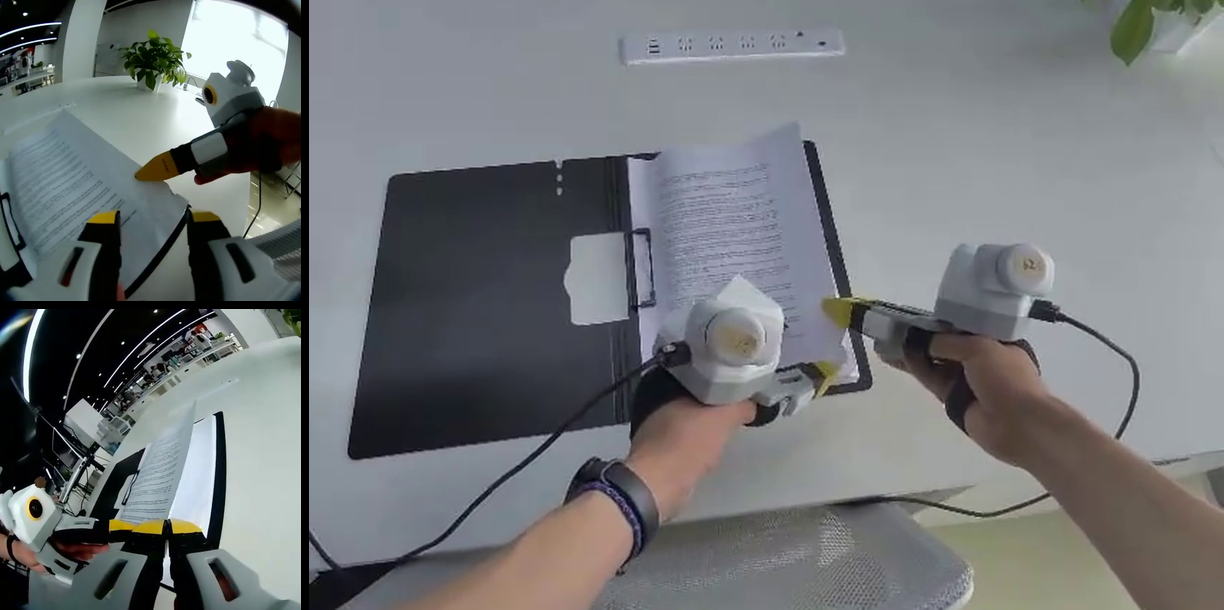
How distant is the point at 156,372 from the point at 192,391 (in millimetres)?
5034

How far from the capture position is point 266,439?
125 millimetres

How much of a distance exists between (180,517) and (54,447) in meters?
0.906

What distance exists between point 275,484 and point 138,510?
0.710 feet

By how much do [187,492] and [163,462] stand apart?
0.109m

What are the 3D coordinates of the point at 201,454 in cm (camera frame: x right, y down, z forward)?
(8.2, -0.8, 20.1)

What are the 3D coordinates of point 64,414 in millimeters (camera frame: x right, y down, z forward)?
(-3229, -1646, 3935)

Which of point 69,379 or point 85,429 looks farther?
point 85,429

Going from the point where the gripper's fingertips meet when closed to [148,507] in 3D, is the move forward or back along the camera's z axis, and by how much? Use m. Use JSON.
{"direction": "forward", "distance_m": 0.092}

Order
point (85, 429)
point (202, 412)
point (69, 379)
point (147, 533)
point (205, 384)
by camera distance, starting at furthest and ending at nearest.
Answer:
point (85, 429) → point (69, 379) → point (205, 384) → point (202, 412) → point (147, 533)

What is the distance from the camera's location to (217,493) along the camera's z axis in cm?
14.1

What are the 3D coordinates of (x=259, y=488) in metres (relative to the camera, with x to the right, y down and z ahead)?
(0.114, 0.030, 0.103)

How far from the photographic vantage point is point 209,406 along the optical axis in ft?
0.991

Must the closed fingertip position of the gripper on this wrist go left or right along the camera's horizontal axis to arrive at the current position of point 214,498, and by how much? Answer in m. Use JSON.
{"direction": "right", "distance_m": 0.058}

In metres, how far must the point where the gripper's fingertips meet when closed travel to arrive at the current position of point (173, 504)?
0.055

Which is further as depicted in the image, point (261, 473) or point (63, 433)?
point (63, 433)

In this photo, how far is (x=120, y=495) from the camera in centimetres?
34.7

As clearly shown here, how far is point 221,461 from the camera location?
0.550ft

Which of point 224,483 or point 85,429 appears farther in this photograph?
point 85,429

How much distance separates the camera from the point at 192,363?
1.700 meters

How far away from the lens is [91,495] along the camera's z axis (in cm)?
62.3

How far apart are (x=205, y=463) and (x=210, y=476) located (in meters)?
0.027

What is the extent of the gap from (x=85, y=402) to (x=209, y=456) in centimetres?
538.0

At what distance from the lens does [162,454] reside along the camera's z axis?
0.292m

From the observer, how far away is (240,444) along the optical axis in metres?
0.158

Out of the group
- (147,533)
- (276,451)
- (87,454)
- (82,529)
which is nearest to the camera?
(147,533)

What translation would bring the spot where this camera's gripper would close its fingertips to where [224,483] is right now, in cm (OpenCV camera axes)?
(7.4, -3.6, 2.0)
